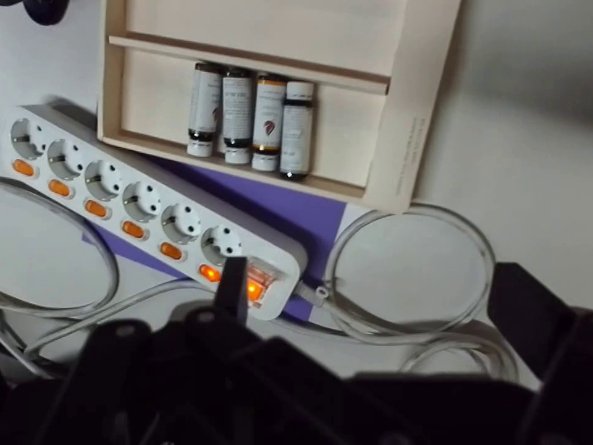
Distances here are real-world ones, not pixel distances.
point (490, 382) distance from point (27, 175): 18.1 inches
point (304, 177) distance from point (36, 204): 11.8 inches
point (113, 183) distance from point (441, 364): 14.1 inches
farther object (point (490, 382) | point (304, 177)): point (304, 177)
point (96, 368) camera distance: 3.7 inches
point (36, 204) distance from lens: 19.0 inches
